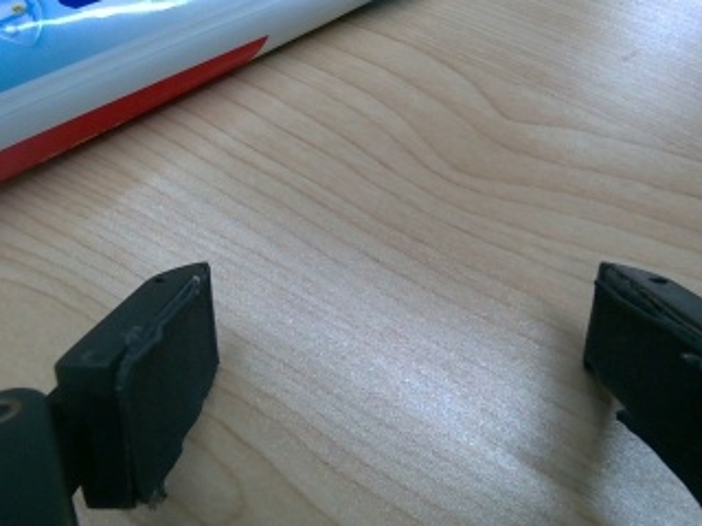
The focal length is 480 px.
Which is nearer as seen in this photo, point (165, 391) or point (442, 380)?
point (165, 391)

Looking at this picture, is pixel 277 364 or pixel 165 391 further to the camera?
pixel 277 364

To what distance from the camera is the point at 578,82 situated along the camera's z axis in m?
0.14

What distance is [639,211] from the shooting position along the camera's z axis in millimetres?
121

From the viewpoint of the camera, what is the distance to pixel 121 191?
0.13m

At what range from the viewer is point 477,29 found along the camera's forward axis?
15.6cm

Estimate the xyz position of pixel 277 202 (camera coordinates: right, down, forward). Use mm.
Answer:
(-19, -16, 124)

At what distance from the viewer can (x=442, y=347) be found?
0.345 feet

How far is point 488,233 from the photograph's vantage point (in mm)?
119

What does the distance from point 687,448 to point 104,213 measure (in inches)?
5.14

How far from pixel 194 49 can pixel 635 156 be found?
0.404 ft

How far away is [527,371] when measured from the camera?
102mm

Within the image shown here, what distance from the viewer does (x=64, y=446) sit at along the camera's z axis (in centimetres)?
6.1

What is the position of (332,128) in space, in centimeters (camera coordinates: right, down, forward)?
(-0.5, -3.8, 13.6)

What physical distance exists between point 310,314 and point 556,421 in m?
0.06

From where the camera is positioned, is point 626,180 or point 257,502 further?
point 626,180

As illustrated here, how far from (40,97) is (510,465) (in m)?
0.13

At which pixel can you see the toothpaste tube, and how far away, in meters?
[60, 75], 0.114 meters
